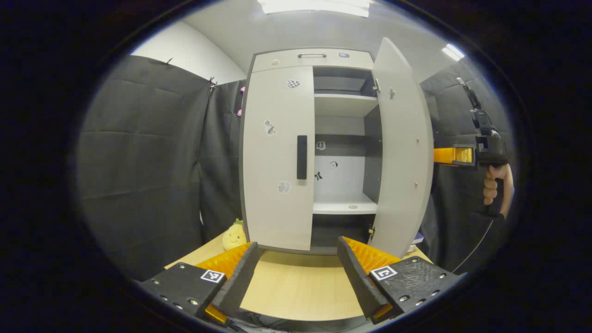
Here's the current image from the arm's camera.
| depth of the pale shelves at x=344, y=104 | 53.4 centimeters |
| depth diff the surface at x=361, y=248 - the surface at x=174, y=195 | -62.9 centimeters |
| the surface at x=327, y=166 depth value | 77.4 centimeters |
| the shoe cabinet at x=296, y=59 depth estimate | 44.8 centimeters |
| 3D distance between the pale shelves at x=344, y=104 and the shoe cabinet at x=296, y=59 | 30.0 centimeters |
